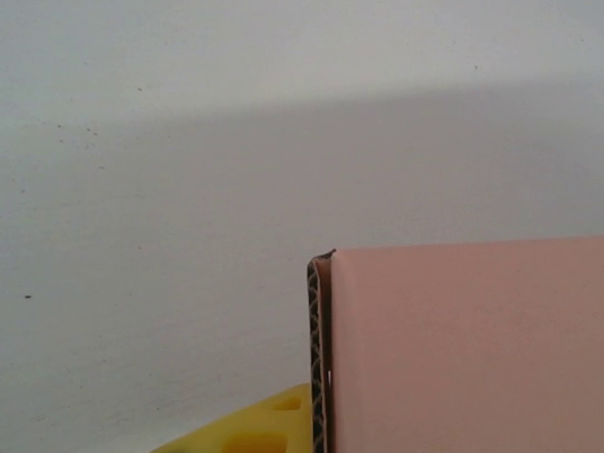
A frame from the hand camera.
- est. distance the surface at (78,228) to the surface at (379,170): 13 centimeters.
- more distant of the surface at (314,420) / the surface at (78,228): The surface at (78,228).
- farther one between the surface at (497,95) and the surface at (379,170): The surface at (497,95).
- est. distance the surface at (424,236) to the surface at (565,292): 14 centimeters.
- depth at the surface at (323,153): 20 centimeters.
